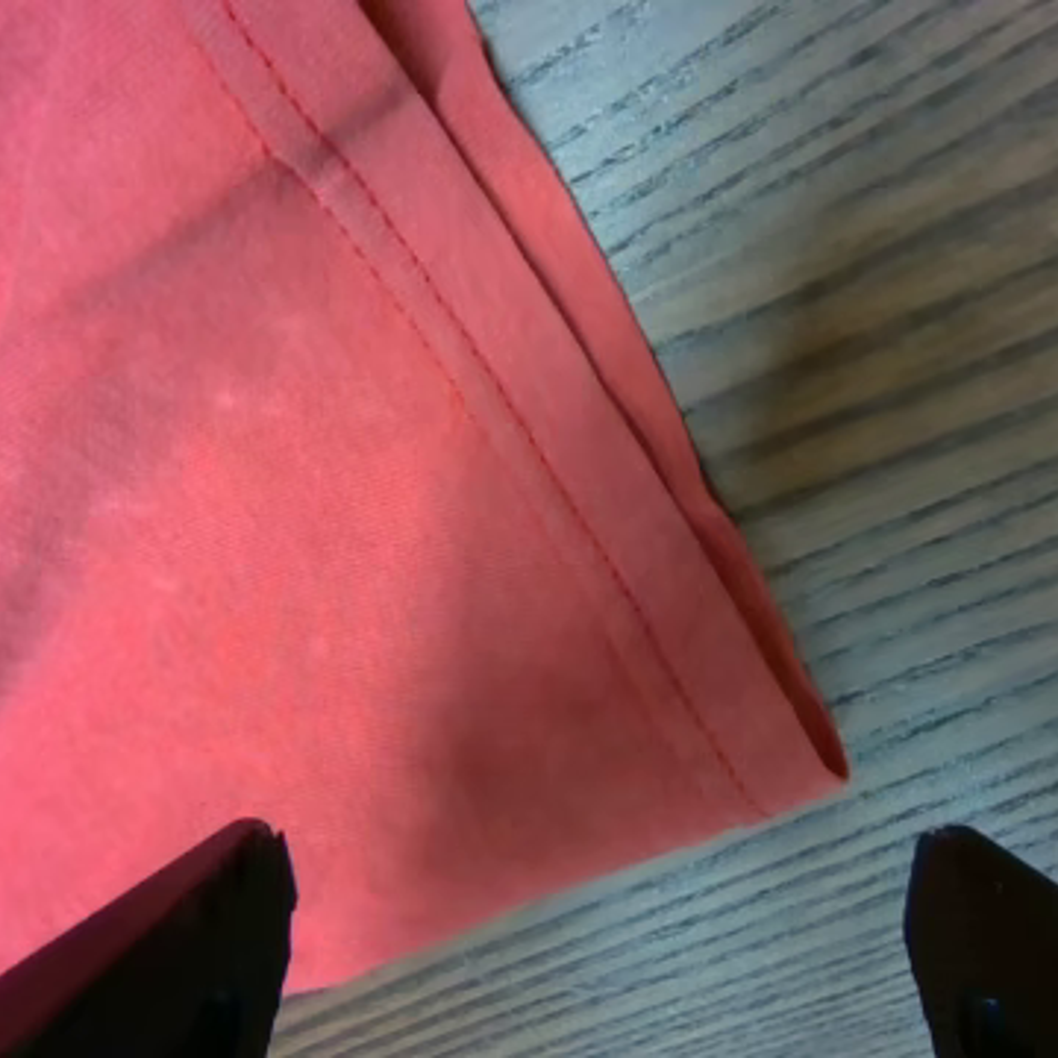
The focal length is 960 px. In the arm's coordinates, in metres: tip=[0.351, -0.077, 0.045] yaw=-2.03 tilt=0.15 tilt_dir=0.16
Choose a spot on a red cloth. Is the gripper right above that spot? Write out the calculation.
Red cloth: pixel (198, 524)
Spot straight below the gripper: (628, 652)
Gap right in the picture: about -0.067 m
Gap up in the picture: about 0.017 m
Picture right, in the arm's axes = (cos(yaw), sin(yaw)) = (cos(-2.03), sin(-2.03)) = (-0.443, -0.896)
Picture up, in the arm's axes = (-sin(yaw), cos(yaw)) = (0.896, -0.443)
Move = gap right * picture right + gap up * picture up = -0.067 * (-0.443, -0.896) + 0.017 * (0.896, -0.443) = (0.045, 0.053) m
Goal = tip + move = (0.351, -0.077) + (0.045, 0.053) = (0.396, -0.024) m
Length of the move = sqrt(0.045^2 + 0.053^2) = 0.070 m
Lined up (within 0.02 m)? 0.070 >= 0.02, so no
